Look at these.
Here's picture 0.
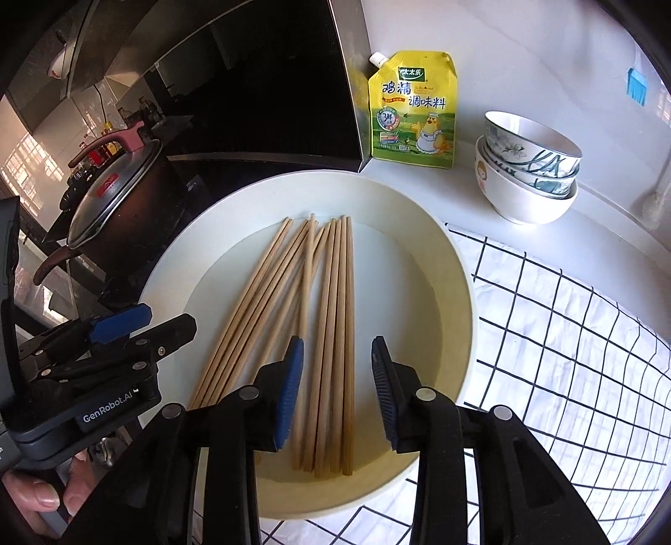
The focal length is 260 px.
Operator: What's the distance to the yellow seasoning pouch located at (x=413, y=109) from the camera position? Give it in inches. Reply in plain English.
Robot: It's roughly 11.1 inches from the lens.
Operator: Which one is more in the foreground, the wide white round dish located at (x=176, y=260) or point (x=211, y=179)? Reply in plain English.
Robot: The wide white round dish located at (x=176, y=260) is closer.
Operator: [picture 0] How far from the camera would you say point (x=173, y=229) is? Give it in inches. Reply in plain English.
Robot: It's 10.8 inches away.
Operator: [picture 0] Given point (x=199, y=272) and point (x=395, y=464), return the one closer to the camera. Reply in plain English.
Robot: Looks like point (x=395, y=464).
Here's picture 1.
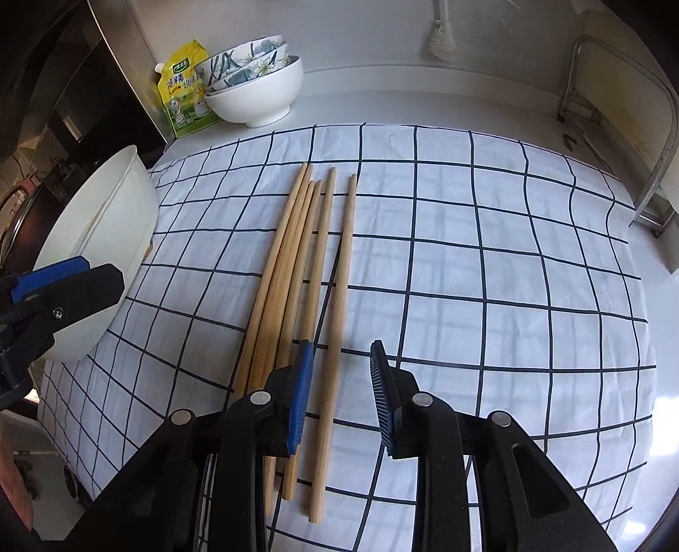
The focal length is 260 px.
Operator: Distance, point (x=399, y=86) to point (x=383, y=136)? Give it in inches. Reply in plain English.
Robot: Estimated: 7.5 inches.
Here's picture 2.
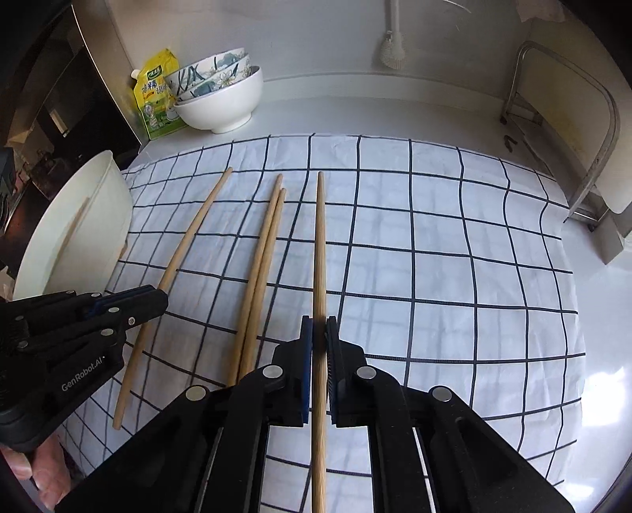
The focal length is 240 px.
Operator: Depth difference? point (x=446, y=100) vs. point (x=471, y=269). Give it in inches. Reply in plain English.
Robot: Approximately 4.5 inches.
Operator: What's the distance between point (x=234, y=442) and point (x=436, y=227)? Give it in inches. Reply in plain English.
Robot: About 7.4 inches, straight-line.
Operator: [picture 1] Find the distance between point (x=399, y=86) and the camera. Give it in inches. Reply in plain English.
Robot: 11.0 inches.
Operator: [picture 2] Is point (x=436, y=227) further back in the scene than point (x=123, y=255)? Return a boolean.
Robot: false
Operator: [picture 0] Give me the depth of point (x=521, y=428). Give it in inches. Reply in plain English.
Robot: Point (x=521, y=428) sits about 2.1 inches away.
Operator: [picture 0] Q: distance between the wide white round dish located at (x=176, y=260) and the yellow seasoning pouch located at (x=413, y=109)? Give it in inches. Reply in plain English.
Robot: Around 13.8 inches, point to point.
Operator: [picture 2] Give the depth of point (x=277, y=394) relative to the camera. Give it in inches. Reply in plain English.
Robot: Point (x=277, y=394) sits about 2.8 inches away.
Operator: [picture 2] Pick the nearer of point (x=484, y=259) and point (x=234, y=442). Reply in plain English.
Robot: Point (x=234, y=442) is closer to the camera.
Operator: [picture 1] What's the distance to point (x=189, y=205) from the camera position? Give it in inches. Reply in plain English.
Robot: The depth is 9.0 inches.
